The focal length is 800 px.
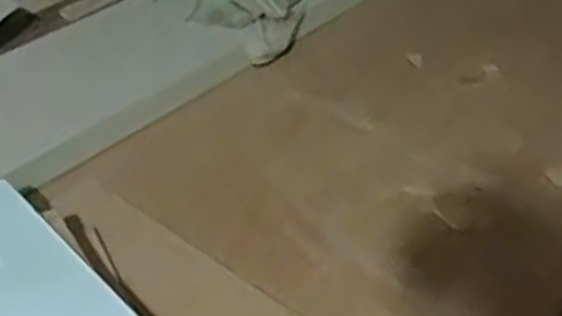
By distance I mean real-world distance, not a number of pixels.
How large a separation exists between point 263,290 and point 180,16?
1.646ft

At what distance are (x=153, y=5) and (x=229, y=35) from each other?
0.153 m

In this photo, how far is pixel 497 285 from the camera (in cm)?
79.2

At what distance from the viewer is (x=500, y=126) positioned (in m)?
0.929

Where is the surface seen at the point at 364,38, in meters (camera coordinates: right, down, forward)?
(0.115, -0.163, 1.086)

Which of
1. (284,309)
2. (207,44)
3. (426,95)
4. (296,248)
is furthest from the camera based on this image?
(207,44)

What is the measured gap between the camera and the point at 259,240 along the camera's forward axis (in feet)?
2.783

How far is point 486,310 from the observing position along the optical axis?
0.764m

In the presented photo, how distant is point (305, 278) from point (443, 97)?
0.324 meters

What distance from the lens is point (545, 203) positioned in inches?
33.36

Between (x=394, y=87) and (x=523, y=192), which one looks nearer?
(x=523, y=192)

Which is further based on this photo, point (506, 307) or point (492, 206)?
point (492, 206)

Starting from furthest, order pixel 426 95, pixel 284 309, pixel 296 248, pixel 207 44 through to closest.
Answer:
pixel 207 44, pixel 426 95, pixel 296 248, pixel 284 309

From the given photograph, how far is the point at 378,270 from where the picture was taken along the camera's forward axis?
81.0 centimetres

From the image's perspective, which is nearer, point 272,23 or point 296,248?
point 296,248

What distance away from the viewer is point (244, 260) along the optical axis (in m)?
0.830

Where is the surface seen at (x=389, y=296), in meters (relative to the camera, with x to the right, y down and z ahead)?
(0.106, 0.136, 0.783)

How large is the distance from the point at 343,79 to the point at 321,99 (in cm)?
3.9

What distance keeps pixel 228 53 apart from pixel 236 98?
67 millimetres

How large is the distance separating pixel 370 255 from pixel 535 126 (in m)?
0.337

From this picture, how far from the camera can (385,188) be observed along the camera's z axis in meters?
0.897

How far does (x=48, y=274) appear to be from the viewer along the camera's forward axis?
0.716 meters

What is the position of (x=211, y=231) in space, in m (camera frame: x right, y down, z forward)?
(-0.073, 0.078, 0.852)
